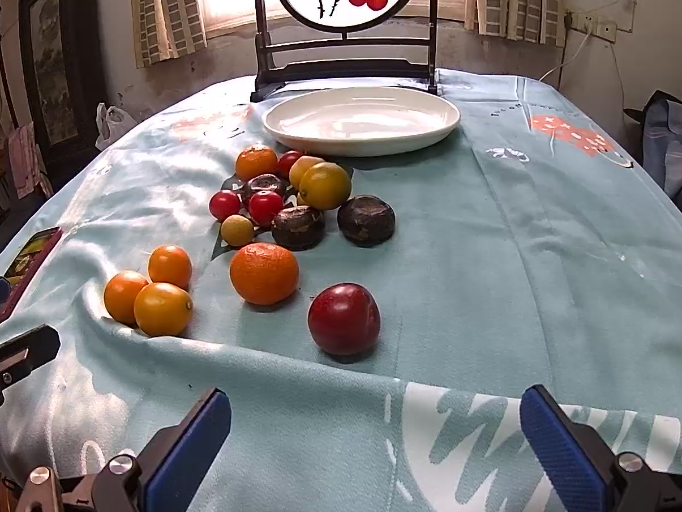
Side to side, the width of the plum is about 3.8 cm.
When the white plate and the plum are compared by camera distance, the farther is the white plate.
